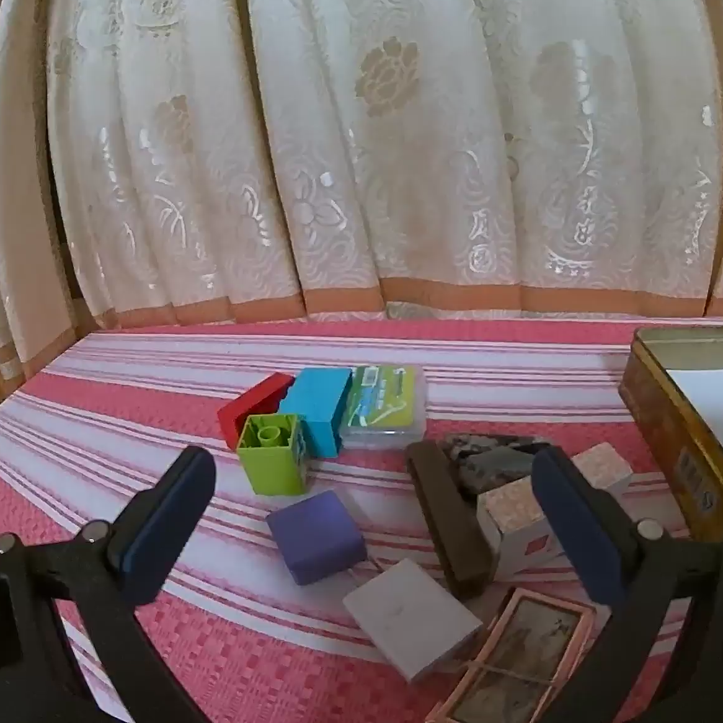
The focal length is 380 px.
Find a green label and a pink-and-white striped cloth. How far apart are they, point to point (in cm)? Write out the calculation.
Green label: pixel (381, 397), depth ≈ 25.1 cm
Pink-and-white striped cloth: pixel (257, 645), depth ≈ 12.3 cm
Difference in the image plane ≈ 11.5 cm
Depth difference = 25.1 - 12.3 = 12.8 cm
Total distance = √(difference in the image plane² + depth difference²) = √(11.5² + 12.8²) = 17.2 cm
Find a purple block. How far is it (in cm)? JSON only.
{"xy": [315, 534], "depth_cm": 16.4}
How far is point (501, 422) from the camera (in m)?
0.25
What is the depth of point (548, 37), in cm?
25.0
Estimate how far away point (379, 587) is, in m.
0.13
